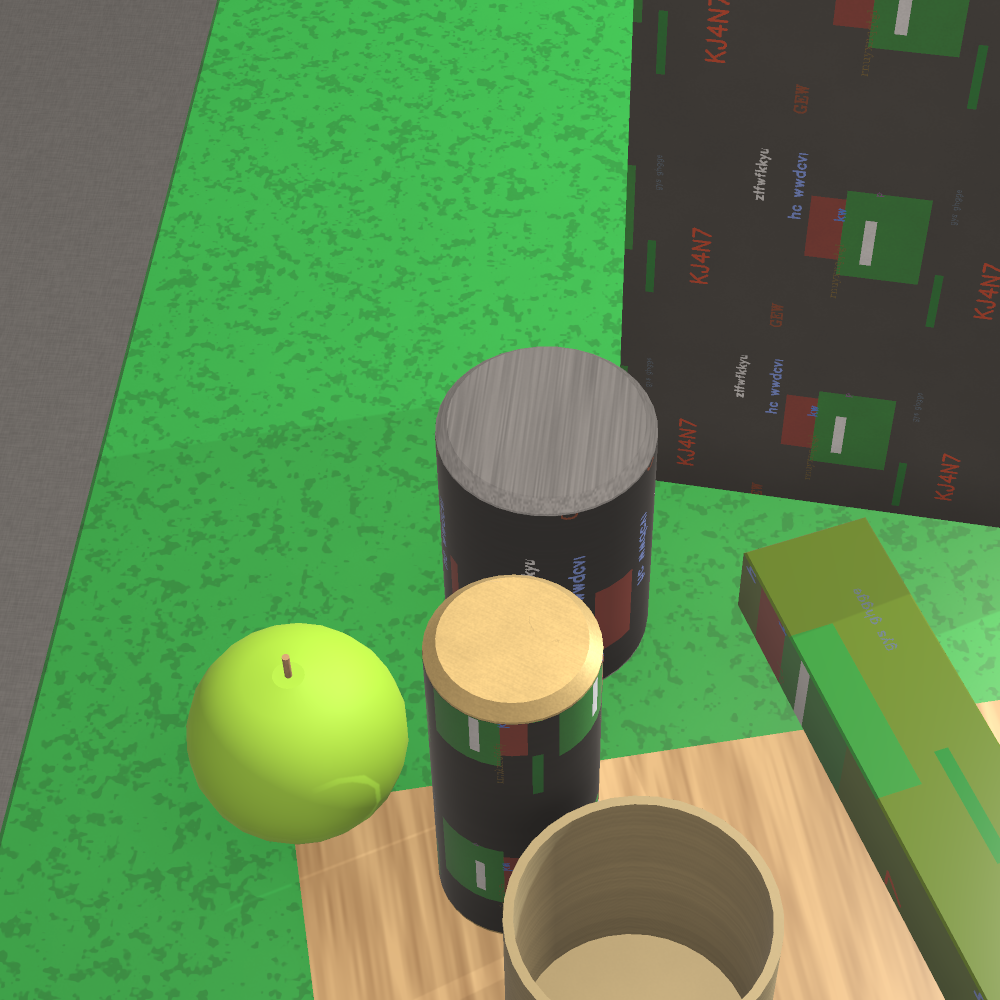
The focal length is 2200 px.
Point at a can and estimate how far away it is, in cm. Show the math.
Pixel: (508, 728)
Edge pixels: (430, 759), (599, 746)
Apparent span = √((599 − 430)² + (759 − 746)²) = 169 px
Real span ≈ 5.2 cm
Depth = focal length × real span ÷ apparent span = 2200 × 5.2 ÷ 169 = 67.7 cm
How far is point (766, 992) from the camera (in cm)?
62.7
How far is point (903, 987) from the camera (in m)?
0.71
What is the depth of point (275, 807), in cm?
70.9
